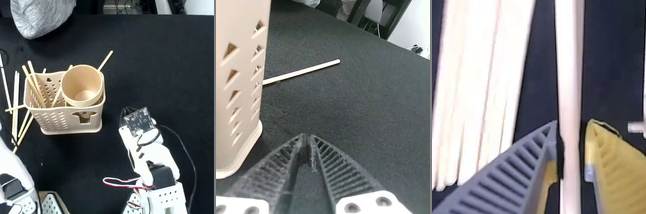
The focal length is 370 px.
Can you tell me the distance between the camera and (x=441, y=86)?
0.669 ft

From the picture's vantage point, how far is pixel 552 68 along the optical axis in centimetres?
19.3

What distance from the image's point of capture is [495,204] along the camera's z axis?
0.094 m

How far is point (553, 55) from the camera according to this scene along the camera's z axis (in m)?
0.190

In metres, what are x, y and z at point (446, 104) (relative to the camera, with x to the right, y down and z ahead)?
(-0.049, -0.002, 0.207)

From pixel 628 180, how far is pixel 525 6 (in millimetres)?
109

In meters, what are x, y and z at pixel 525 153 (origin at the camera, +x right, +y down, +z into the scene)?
(-0.004, 0.014, 0.115)

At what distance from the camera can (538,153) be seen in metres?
0.116

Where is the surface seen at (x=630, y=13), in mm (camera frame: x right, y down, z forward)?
(44, -45, 176)

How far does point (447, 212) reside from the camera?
0.092 metres

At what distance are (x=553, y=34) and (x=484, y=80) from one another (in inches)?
1.70

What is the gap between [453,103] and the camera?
0.205 m

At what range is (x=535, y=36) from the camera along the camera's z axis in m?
0.187

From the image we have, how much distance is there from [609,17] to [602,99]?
0.145ft

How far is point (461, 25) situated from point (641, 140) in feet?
0.370

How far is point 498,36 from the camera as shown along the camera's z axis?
0.617ft

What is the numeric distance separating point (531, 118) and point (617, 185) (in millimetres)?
111

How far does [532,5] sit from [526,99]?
0.051m
